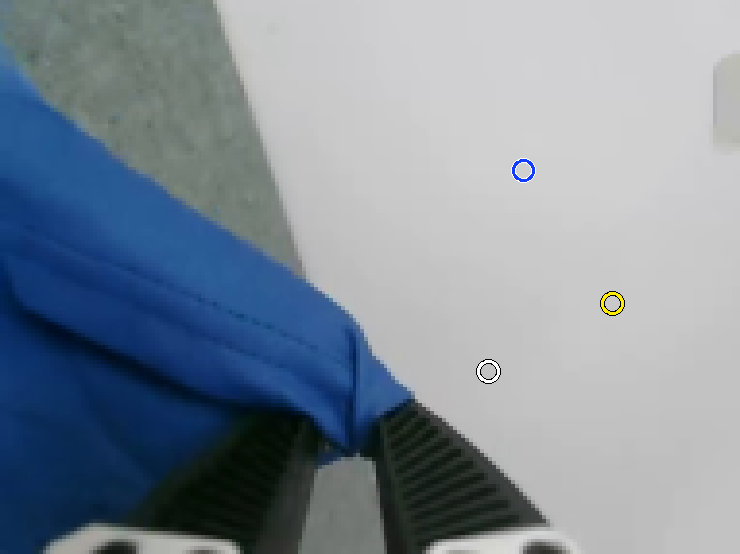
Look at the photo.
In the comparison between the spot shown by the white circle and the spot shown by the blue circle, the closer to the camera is the spot shown by the blue circle.
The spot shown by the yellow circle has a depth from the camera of 443 mm.
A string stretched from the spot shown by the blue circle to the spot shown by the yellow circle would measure 139 mm.
